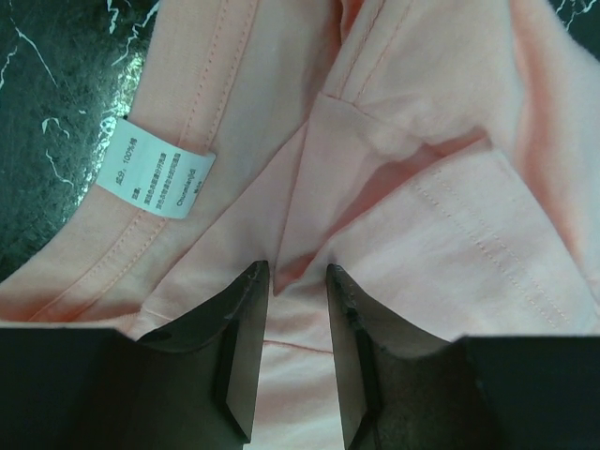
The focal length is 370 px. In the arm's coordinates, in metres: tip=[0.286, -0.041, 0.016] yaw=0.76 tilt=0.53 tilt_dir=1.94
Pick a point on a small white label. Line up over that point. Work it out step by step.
Small white label: at (155, 175)
Where the gripper would land: (296, 275)
Offset right in the picture ≈ -0.048 m
Offset up in the picture ≈ 0.044 m
Picture right, in the arm's axes = (cos(yaw), sin(yaw)) = (cos(0.76), sin(0.76)) = (0.725, 0.689)
Picture up, in the arm's axes = (-sin(yaw), cos(yaw)) = (-0.689, 0.725)
Move = offset right * picture right + offset up * picture up = -0.048 * (0.725, 0.689) + 0.044 * (-0.689, 0.725) = (-0.065, -0.001) m
New position = tip + move = (0.286, -0.041) + (-0.065, -0.001) = (0.221, -0.042) m
Distance to move = sqrt((-0.065)^2 + (-0.001)^2) = 0.065 m
Lined up to begin with (within 0.02 m)? 0.065 >= 0.02, so no
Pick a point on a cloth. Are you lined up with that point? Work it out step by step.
Cloth: at (407, 142)
Where the gripper would land: (296, 275)
Offset right in the picture ≈ 0.038 m
Offset up in the picture ≈ 0.053 m
Picture right, in the arm's axes = (cos(yaw), sin(yaw)) = (cos(0.76), sin(0.76)) = (0.725, 0.689)
Picture up, in the arm's axes = (-sin(yaw), cos(yaw)) = (-0.689, 0.725)
Move = offset right * picture right + offset up * picture up = 0.038 * (0.725, 0.689) + 0.053 * (-0.689, 0.725) = (-0.009, 0.065) m
New position = tip + move = (0.286, -0.041) + (-0.009, 0.065) = (0.277, 0.024) m
Distance to move = sqrt((-0.009)^2 + 0.065^2) = 0.066 m
Lined up (within 0.02 m)? 0.066 >= 0.02, so no
